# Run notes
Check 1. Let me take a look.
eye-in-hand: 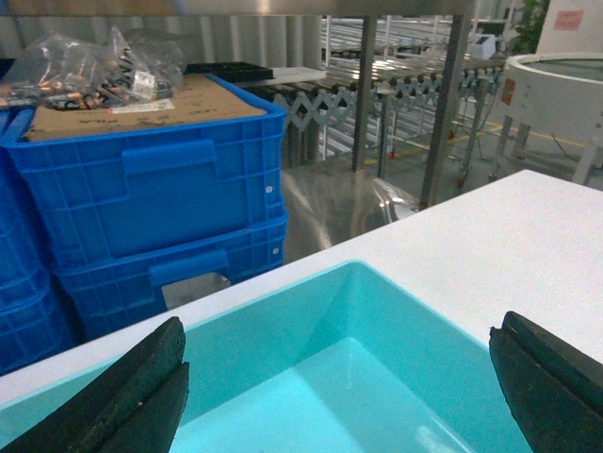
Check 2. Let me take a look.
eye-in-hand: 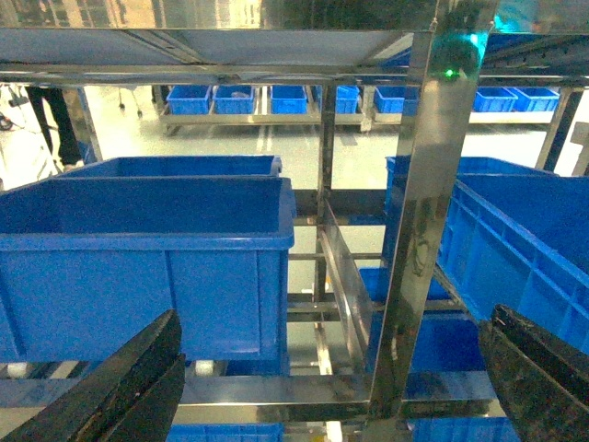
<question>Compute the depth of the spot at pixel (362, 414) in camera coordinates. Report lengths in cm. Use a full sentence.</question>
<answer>The spot at pixel (362, 414) appears at a camera distance of 43.2 centimeters.</answer>
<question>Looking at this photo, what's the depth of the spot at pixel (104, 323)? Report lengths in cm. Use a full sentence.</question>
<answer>From where the picture was taken, the spot at pixel (104, 323) is about 45.3 centimeters away.</answer>
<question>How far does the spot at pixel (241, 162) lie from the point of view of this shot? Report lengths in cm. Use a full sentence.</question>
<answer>The distance between the lens and the spot at pixel (241, 162) is 97.3 centimeters.</answer>
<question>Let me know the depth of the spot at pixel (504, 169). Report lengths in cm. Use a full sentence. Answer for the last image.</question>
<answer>Seen from the camera, the spot at pixel (504, 169) lies at a depth of 101.1 centimeters.</answer>
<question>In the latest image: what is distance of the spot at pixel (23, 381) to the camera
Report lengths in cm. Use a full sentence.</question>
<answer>The z-distance from the camera to the spot at pixel (23, 381) is 45.5 centimeters.</answer>
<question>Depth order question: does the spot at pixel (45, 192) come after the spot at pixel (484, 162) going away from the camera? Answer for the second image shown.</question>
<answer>no</answer>
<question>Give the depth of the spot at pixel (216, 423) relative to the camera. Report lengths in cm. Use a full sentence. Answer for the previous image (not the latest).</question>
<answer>The camera's distance to the spot at pixel (216, 423) comes out to 33.6 centimeters.</answer>
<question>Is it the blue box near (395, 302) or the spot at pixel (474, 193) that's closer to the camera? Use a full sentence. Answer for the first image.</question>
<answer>The blue box near (395, 302) and the spot at pixel (474, 193) differ in depth, and the closer of them is the blue box near (395, 302).</answer>
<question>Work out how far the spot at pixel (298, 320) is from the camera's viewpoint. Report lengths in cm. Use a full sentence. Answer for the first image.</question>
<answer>Seen from the camera, the spot at pixel (298, 320) lies at a depth of 36.4 centimeters.</answer>
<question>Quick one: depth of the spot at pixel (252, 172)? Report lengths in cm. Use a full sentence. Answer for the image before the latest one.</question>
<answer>The camera is separated from the spot at pixel (252, 172) by 52.3 centimeters.</answer>
